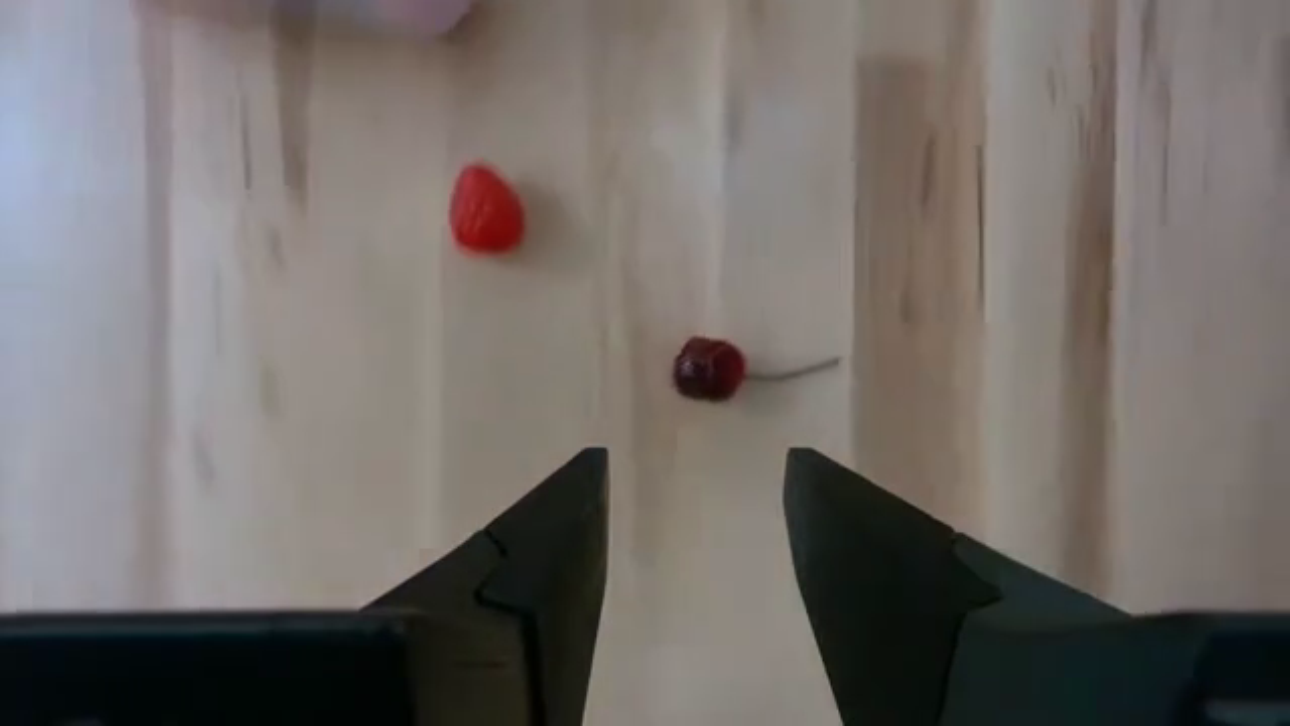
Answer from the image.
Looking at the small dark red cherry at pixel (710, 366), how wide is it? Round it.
2 cm
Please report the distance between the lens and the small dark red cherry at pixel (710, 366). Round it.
19 cm
